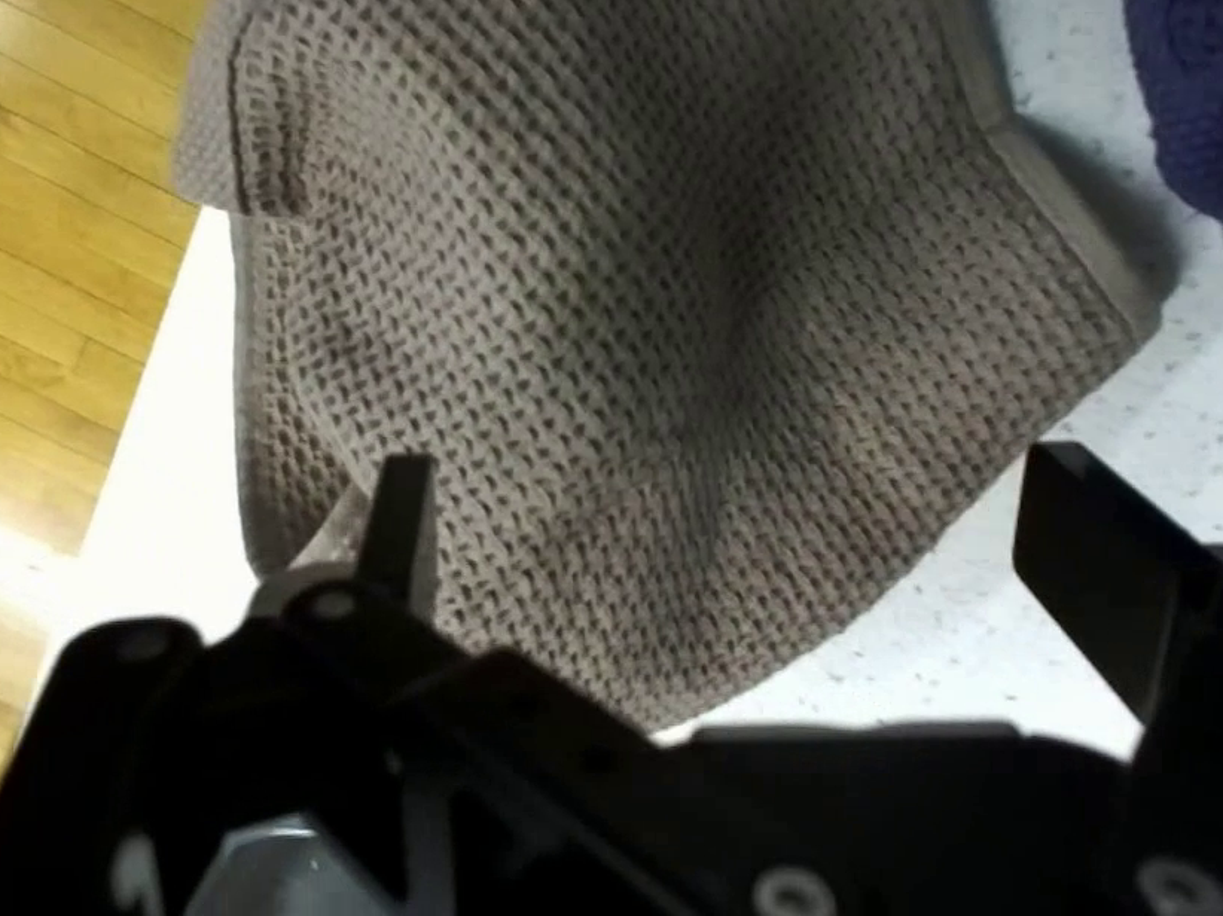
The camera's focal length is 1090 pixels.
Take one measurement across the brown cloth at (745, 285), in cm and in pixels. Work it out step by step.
True size ≈ 20.0 cm
Opposite edges: (240, 285), (1141, 285)
Size in pixels = 1141 − 240 = 901 px
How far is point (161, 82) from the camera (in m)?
1.200
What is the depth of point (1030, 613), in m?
0.283
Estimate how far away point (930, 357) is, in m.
0.232
